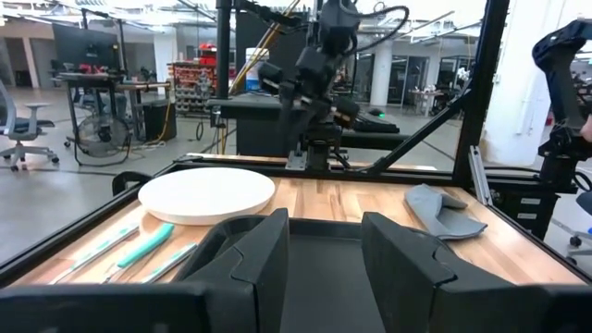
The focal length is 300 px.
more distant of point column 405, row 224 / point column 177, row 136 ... point column 177, row 136
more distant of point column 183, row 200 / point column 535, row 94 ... point column 535, row 94
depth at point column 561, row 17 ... 3.18 m
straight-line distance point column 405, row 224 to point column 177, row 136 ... 4.35 m
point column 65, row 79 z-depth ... 3.24 m
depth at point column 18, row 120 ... 3.04 m
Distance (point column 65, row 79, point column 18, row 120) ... 0.61 m
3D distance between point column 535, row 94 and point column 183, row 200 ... 4.19 m
